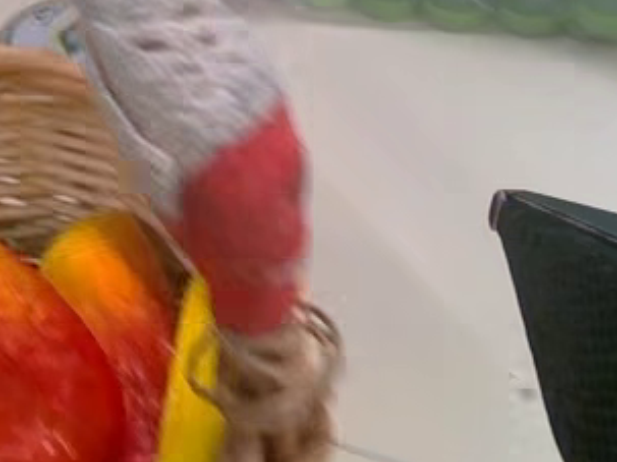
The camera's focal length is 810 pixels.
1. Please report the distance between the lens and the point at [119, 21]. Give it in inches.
Close to 3.4 inches.
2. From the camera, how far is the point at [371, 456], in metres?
About 0.262 metres from the camera.
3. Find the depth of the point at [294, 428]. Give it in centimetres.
13.5 centimetres.
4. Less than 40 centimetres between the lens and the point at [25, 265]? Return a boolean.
true
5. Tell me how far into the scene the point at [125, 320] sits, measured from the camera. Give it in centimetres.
Somewhere near 21.7 centimetres.
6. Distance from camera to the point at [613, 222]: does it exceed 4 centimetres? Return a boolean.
true
